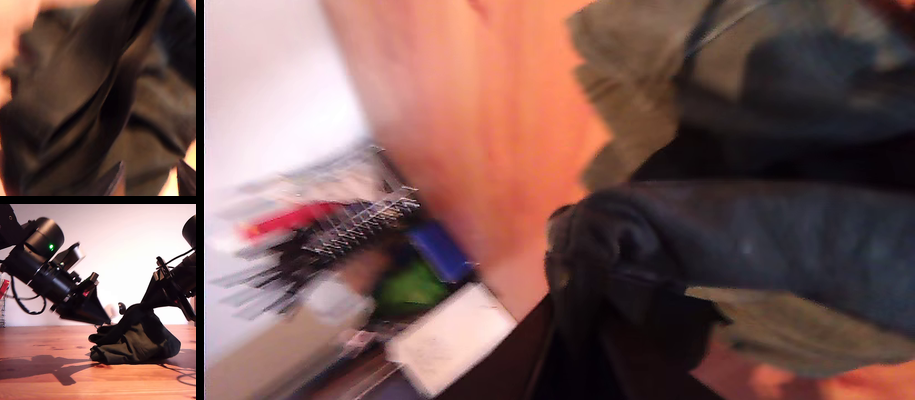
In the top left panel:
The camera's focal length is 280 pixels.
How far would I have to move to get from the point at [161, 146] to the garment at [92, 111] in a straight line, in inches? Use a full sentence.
The straight-line distance between the point at [161, 146] and the garment at [92, 111] is 2.4 in.
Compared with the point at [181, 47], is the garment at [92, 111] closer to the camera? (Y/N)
Y
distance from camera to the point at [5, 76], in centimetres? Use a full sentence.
The depth of the point at [5, 76] is 23.0 cm.
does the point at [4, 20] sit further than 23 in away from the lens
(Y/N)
N
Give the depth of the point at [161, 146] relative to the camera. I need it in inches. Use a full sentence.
The camera is separated from the point at [161, 146] by 8.4 in.
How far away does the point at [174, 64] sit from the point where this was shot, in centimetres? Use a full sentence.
Measured from the camera, the point at [174, 64] is 25.1 cm away.
